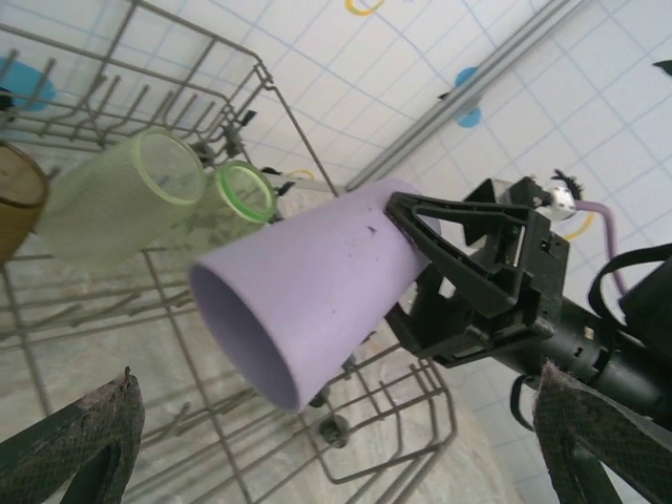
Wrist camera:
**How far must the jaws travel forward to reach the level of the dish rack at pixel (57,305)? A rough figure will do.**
0.21 meters.

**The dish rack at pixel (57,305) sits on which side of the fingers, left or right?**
Left.

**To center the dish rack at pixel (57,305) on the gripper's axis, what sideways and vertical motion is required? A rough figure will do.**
Left 0.23 meters; down 0.12 meters.

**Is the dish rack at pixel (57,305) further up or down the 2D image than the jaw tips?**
Up.

